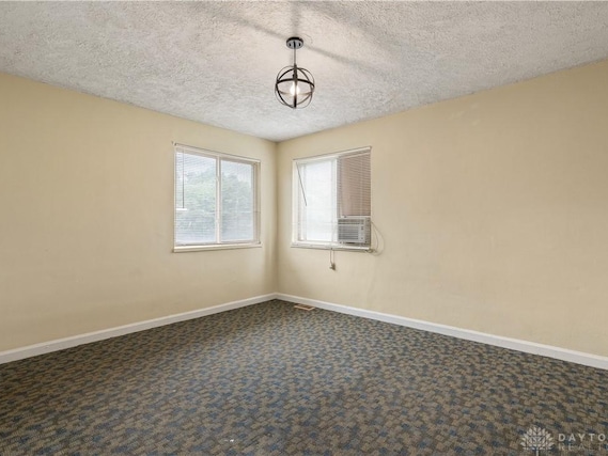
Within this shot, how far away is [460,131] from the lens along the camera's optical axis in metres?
3.76

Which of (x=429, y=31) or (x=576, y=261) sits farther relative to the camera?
(x=576, y=261)

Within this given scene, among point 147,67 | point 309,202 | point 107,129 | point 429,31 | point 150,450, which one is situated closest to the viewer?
point 150,450

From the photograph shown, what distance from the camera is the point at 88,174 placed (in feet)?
11.7

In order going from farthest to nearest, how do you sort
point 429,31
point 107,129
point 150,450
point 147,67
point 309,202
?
point 309,202 > point 107,129 > point 147,67 > point 429,31 > point 150,450

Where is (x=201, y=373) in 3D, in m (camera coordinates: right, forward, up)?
(-0.83, 2.82, -1.18)

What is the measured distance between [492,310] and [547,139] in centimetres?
170

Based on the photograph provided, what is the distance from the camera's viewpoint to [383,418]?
86.1 inches

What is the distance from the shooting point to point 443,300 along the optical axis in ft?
12.7

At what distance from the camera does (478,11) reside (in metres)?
2.26

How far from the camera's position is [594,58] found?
2901mm

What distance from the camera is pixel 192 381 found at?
2669mm

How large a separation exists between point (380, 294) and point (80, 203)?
11.5 feet

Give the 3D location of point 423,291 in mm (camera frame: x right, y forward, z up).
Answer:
(1369, 4036, -722)

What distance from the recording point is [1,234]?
3.05m

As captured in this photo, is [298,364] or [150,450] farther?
[298,364]

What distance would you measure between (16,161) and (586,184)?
5.02 metres

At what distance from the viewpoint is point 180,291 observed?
14.2ft

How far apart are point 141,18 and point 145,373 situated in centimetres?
262

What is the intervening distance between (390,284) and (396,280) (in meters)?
0.10

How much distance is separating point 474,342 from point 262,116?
11.4 feet

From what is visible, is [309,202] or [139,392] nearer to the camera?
[139,392]

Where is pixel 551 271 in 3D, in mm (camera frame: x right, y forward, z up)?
(2250, 3221, -398)
